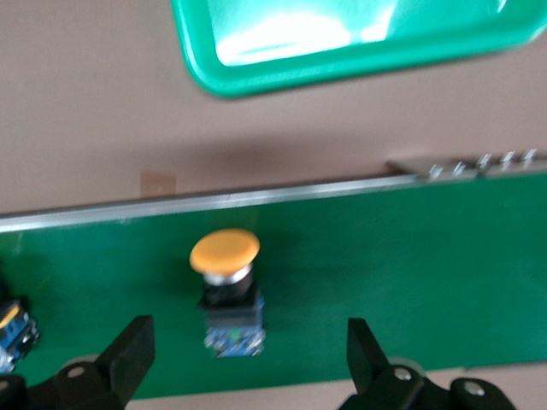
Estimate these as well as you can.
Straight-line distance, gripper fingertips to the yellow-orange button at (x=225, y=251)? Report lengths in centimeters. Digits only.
5
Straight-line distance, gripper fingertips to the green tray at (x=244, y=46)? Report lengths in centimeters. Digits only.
19
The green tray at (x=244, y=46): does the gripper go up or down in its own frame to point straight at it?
up
